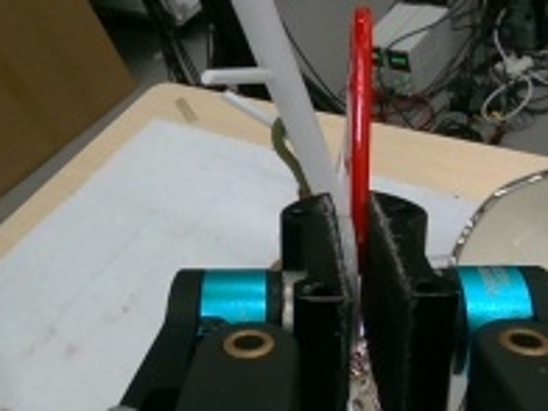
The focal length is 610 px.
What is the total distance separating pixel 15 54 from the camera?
1.842 metres

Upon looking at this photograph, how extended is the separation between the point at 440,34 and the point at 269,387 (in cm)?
165.5

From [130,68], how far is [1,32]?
552 mm

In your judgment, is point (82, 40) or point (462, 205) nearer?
point (462, 205)

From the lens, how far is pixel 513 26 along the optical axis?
1583 millimetres

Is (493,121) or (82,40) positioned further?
(82,40)

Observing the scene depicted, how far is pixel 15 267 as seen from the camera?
0.614 metres

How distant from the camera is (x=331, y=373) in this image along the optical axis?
8.1cm

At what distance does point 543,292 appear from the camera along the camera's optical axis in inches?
3.22

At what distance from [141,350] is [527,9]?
141.2cm

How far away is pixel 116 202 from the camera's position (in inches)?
24.86

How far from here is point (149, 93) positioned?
0.811m

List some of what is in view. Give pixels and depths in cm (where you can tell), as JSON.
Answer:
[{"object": "red tag", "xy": [362, 99]}, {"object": "white post", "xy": [275, 57], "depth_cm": 32.6}]

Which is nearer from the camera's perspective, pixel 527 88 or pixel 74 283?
pixel 74 283

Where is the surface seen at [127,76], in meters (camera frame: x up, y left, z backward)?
(0.447, 0.509, -2.141)

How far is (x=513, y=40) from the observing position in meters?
1.606

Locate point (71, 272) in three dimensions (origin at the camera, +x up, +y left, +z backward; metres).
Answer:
(-0.064, 0.191, -0.577)
